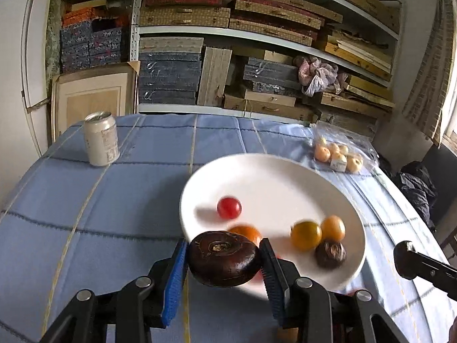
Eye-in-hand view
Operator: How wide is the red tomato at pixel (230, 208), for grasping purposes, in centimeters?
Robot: Best guess: 3.0 centimeters.
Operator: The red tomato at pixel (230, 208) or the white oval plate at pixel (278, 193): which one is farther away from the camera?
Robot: the white oval plate
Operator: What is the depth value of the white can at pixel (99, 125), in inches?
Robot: 11.2 inches.
